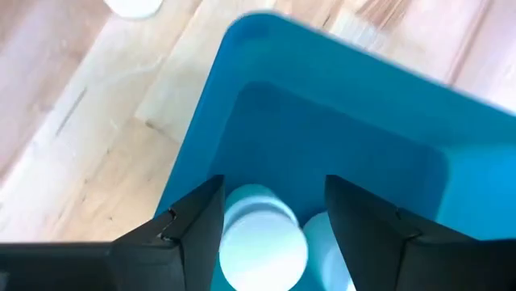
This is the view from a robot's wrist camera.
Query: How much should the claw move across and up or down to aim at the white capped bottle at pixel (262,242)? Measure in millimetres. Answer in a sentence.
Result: Move 8 millimeters to the left and 12 millimeters down.
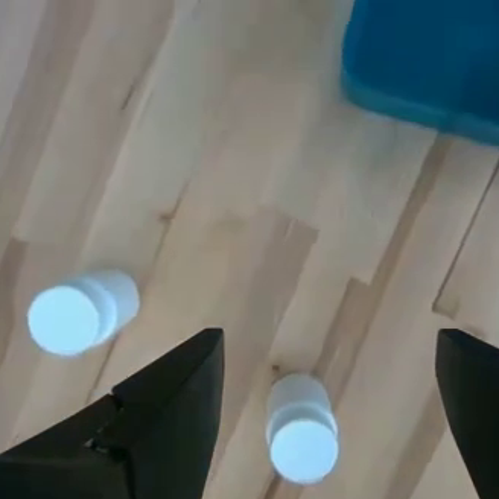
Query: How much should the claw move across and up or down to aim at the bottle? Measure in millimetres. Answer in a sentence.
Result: Move 6 millimeters to the left and 111 millimeters down.
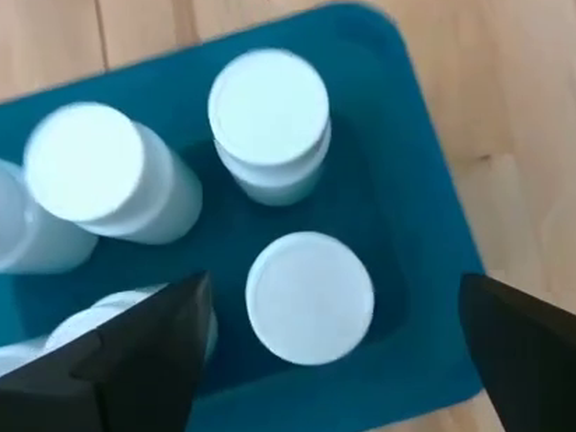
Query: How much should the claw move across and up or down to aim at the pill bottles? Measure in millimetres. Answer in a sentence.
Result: Move 18 millimeters to the left and 42 millimeters up.
